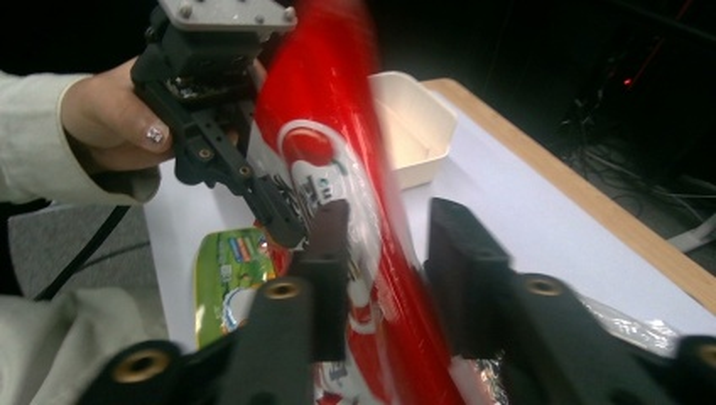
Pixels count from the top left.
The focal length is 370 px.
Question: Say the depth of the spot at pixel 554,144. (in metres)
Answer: 1.713 metres.

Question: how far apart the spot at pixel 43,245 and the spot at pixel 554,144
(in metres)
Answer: 2.021 metres.

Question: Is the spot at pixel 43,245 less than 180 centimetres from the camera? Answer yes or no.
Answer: Yes.

